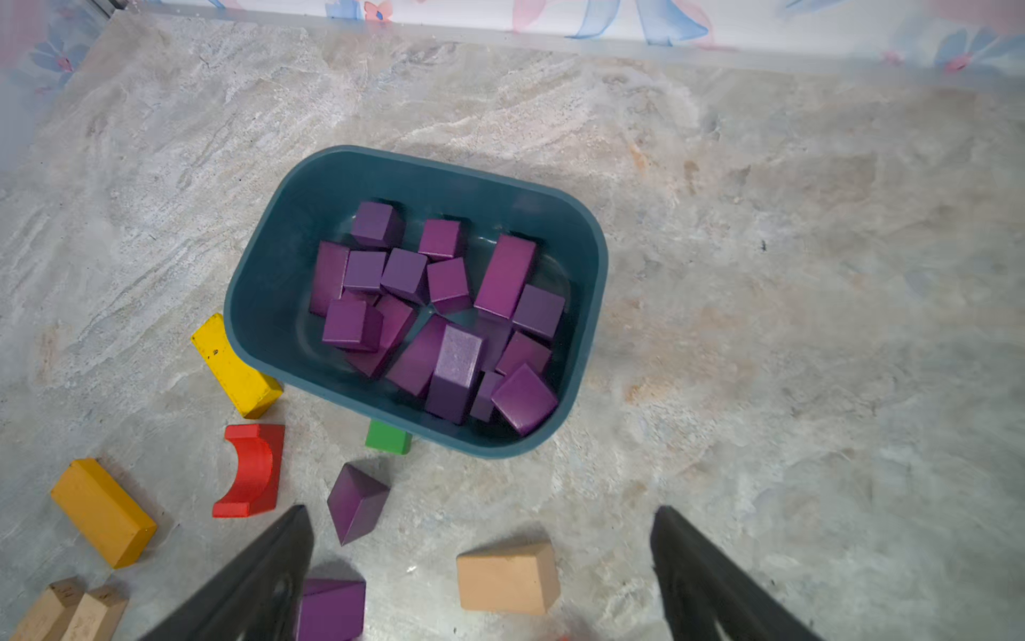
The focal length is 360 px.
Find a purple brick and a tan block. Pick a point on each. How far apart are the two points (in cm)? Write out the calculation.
Purple brick: pixel (525, 399), depth ≈ 21.4 cm
Tan block: pixel (507, 579), depth ≈ 21.7 cm
Gap across the image ≈ 10.3 cm
Depth gap = 21.7 − 21.4 = 0.3 cm
Straight-line distance = √(gap across the image² + depth gap²) = √(10.3² + 0.3²) = 10.3 cm
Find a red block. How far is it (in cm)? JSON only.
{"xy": [258, 442], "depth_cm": 26.4}
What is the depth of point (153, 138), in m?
0.395
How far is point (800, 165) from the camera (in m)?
0.282
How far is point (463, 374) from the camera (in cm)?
24.0
